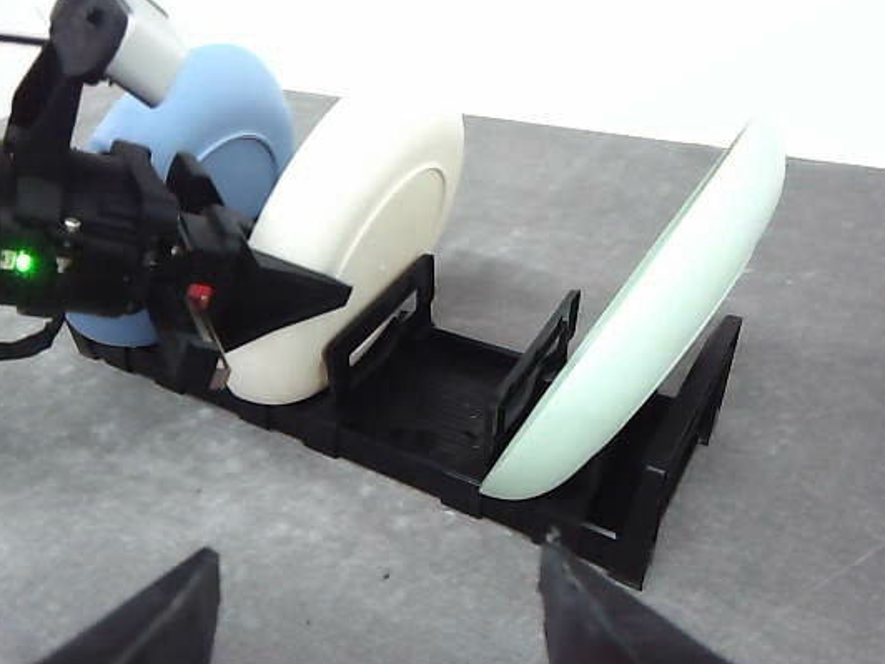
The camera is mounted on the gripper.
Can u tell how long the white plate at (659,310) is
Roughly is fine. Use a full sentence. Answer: The length of the white plate at (659,310) is about 16 cm.
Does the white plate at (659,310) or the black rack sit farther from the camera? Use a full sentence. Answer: Of the white plate at (659,310) and the black rack, the one with the larger depth is the black rack.
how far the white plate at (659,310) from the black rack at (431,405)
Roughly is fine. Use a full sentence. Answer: The black rack at (431,405) lies at a distance from the white plate at (659,310) of about 21 cm.
